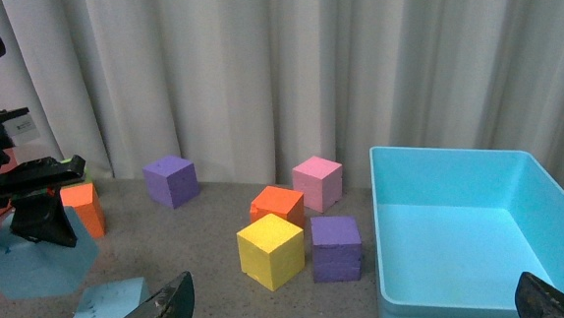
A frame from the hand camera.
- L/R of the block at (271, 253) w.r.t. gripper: left
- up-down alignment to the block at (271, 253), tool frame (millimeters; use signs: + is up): -216
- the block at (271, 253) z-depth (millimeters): 453
